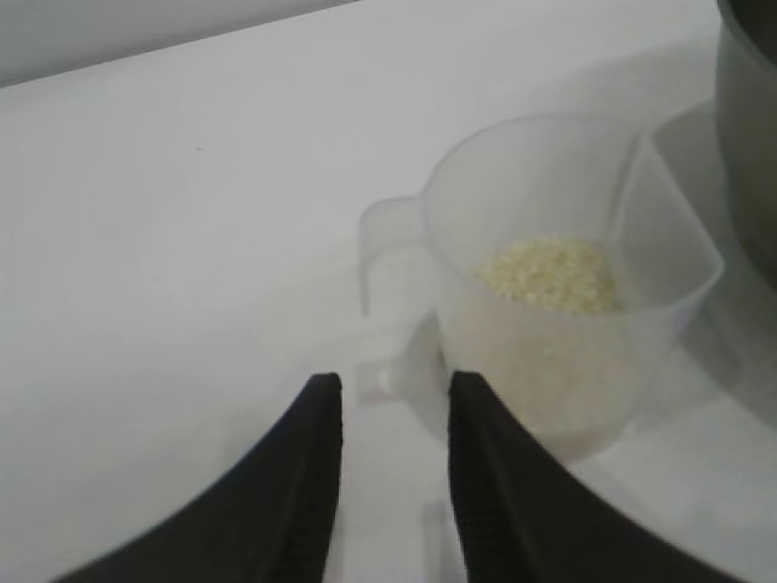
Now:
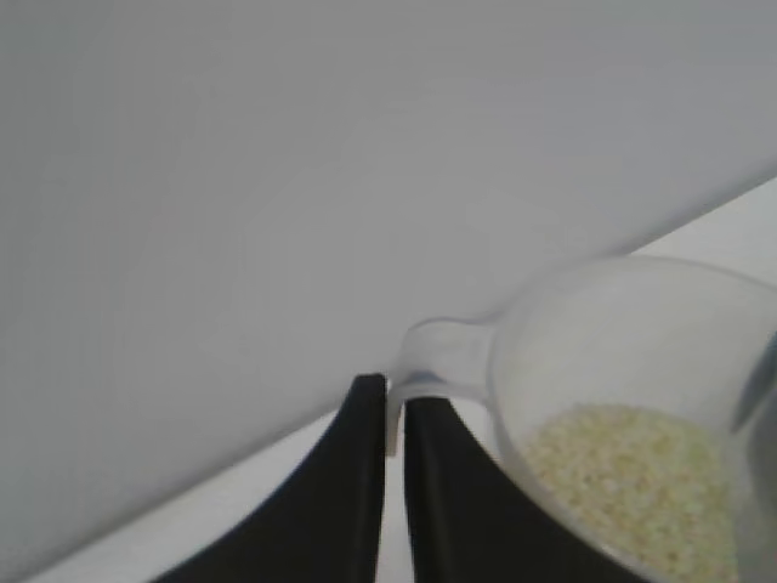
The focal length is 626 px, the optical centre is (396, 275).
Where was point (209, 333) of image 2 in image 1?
out of view
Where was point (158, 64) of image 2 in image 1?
out of view
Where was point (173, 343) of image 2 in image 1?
out of view
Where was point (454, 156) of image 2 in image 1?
out of view
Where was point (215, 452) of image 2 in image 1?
[152, 34]
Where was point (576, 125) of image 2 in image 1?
out of view
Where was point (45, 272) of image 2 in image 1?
out of view
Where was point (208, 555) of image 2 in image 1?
on the gripper
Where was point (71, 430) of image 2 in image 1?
out of view
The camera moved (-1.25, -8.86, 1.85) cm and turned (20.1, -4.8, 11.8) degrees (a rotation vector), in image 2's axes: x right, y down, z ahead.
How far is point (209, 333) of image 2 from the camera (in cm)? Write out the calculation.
Same point in image 1: out of view, so can't triangulate
Depth by eye ≈ 37.2 cm
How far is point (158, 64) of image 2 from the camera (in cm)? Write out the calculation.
Same point in image 1: out of view, so can't triangulate
Depth by eye ≈ 30.7 cm
